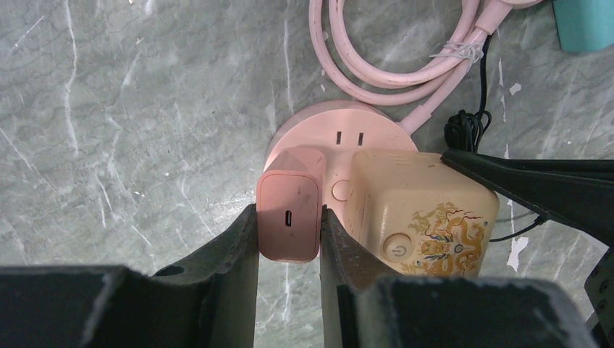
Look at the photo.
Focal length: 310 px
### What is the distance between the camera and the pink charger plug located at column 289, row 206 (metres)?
Close to 0.127m.

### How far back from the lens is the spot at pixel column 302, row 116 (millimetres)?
Approximately 186mm.

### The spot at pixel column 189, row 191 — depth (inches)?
About 8.6in from the camera.

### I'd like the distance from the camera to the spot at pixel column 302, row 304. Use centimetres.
It's 26.3cm away.

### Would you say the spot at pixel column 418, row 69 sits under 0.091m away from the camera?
No

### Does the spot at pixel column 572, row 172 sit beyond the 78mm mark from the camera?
Yes

